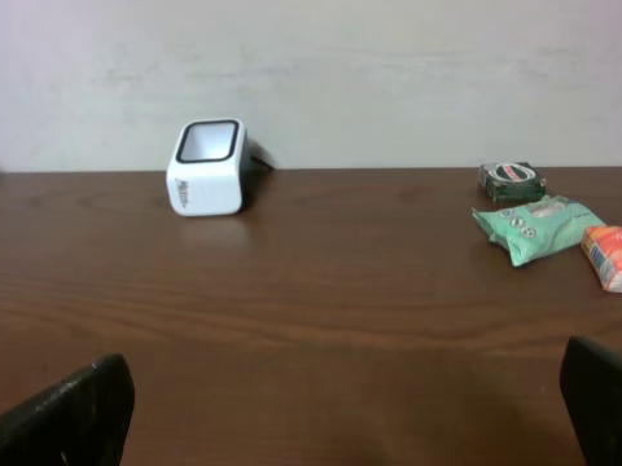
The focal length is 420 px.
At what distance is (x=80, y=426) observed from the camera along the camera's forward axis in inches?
3.10

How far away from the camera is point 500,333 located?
1.045 ft

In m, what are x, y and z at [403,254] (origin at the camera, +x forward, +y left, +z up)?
(0.423, -0.095, -0.022)

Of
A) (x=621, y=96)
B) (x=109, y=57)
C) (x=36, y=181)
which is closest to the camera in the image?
(x=621, y=96)

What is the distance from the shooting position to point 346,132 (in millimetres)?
593

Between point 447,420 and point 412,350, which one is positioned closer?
point 447,420

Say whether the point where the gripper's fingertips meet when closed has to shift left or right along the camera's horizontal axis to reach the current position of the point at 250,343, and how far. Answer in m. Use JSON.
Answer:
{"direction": "left", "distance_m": 0.053}

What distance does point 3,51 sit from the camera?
2.044ft

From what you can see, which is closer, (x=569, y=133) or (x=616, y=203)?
(x=616, y=203)

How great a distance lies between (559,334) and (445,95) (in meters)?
0.35

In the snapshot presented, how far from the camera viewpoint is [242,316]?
36.9 centimetres

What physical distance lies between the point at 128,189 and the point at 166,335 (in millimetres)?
341

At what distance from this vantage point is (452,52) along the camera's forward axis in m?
0.51

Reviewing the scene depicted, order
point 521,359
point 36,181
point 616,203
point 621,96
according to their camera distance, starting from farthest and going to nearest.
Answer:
point 36,181, point 621,96, point 616,203, point 521,359

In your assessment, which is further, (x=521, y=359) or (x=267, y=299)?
(x=267, y=299)

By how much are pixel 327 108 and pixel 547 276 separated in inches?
14.02

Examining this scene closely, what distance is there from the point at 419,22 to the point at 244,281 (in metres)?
0.38

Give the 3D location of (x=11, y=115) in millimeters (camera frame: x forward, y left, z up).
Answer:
(676, 464, 182)

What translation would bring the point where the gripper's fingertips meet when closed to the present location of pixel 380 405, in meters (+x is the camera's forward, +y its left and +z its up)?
(0.183, -0.041, -0.081)

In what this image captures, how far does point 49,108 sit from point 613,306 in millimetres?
765

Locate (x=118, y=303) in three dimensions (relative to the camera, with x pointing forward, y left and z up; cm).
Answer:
(40.1, 17.8, -6.6)

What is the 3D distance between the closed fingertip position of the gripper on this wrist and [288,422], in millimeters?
202

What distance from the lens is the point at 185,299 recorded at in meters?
0.40

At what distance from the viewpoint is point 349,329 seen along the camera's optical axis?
0.34 m

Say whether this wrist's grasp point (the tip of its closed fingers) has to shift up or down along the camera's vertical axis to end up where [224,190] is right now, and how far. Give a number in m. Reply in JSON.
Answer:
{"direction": "up", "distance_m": 0.085}

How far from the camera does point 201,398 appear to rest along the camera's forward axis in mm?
300

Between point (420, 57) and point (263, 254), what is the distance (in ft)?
1.05
